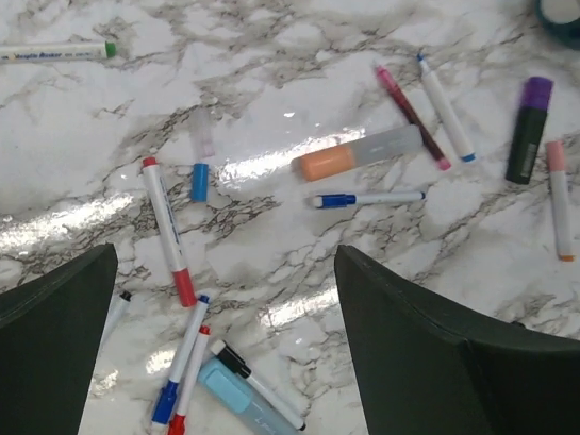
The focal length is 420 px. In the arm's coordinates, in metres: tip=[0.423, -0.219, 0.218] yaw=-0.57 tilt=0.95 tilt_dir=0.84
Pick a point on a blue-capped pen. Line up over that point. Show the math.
Blue-capped pen: pixel (324, 200)
Where the gripper would land: (181, 240)
Error right in the image ~ 0.119 m
Error up in the image ~ 0.033 m
Image right, in the arm's axes = (cos(yaw), sin(yaw)) = (cos(-0.57), sin(-0.57)) = (0.842, -0.540)
Image up, in the arm's axes = (-sin(yaw), cos(yaw)) = (0.540, 0.842)
Move = error right * image right + error up * image up = 0.119 * (0.842, -0.540) + 0.033 * (0.540, 0.842) = (0.118, -0.036) m
New position = tip + move = (0.423, -0.219) + (0.118, -0.036) = (0.541, -0.255) m
Distance to move = sqrt(0.118**2 + (-0.036)**2) = 0.123 m
Already lined up (within 0.02 m)? 0.123 >= 0.02, so no
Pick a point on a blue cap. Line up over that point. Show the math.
Blue cap: pixel (199, 184)
Where the gripper would land: (181, 240)
Error right in the image ~ 0.014 m
Error up in the image ~ 0.045 m
Image right, in the arm's axes = (cos(yaw), sin(yaw)) = (cos(-0.57), sin(-0.57)) = (0.842, -0.540)
Image up, in the arm's axes = (-sin(yaw), cos(yaw)) = (0.540, 0.842)
Move = error right * image right + error up * image up = 0.014 * (0.842, -0.540) + 0.045 * (0.540, 0.842) = (0.036, 0.030) m
New position = tip + move = (0.423, -0.219) + (0.036, 0.030) = (0.459, -0.189) m
Distance to move = sqrt(0.036**2 + 0.030**2) = 0.047 m
Already lined up (within 0.02 m)? 0.047 >= 0.02, so no
